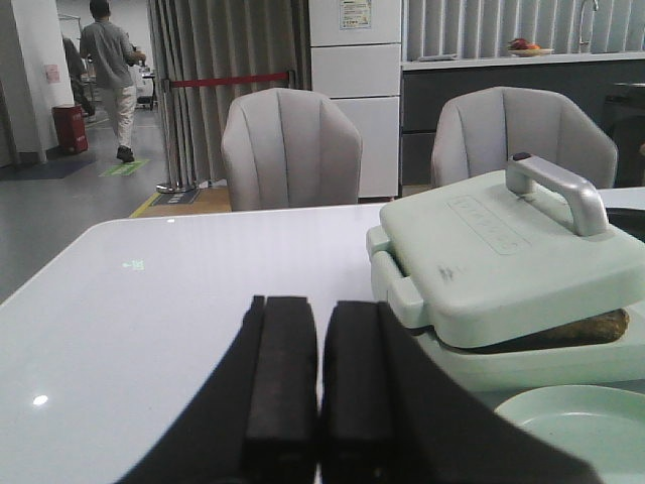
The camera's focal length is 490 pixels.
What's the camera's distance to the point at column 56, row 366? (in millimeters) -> Roughly 474 mm
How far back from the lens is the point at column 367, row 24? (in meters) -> Roughly 3.127 m
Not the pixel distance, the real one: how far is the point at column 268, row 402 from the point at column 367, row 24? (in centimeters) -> Roughly 330.9 cm
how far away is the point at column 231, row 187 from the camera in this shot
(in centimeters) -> Roughly 164.4 cm
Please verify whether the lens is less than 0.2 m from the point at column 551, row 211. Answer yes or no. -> No
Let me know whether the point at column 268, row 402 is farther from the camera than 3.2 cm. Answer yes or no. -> Yes
